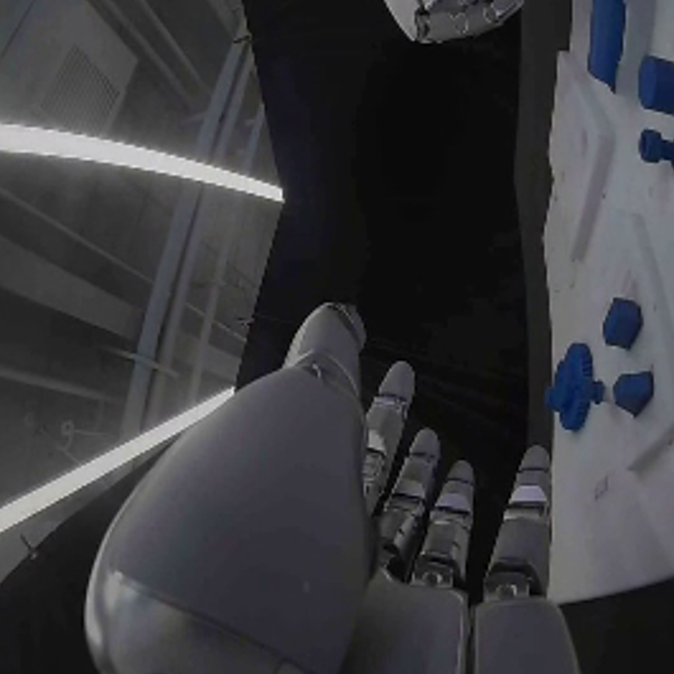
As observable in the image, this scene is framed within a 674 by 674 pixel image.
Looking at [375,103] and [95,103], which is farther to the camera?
[95,103]

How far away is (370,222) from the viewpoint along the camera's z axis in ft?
5.33

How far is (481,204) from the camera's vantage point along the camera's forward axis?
4.196 feet

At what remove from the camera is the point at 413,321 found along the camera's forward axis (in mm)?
1387

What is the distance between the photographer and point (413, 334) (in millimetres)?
1370

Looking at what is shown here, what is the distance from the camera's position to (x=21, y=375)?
5.115ft

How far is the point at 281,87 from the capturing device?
144.0cm

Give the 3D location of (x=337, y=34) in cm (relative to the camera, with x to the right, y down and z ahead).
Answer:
(2.8, -91.2, 113.9)

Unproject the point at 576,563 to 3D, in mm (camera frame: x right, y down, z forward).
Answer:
(161, 115, 183)

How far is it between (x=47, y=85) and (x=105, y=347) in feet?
4.98

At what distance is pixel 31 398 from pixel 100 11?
2280 mm

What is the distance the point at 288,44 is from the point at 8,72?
177.9 cm

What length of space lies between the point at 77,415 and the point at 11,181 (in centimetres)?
135.4

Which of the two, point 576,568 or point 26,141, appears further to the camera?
point 26,141

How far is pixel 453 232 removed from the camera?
1.39 metres

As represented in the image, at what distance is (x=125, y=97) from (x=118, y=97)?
6.7 cm

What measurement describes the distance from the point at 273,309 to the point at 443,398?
997mm

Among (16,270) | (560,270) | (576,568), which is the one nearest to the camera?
(576,568)

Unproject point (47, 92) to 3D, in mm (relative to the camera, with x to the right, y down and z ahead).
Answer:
(-1793, -1296, 1517)

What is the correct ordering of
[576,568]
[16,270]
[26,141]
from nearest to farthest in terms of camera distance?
[576,568], [26,141], [16,270]

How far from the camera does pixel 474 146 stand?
116.2cm

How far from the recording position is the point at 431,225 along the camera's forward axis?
57.07 inches

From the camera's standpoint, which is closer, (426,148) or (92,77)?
(426,148)
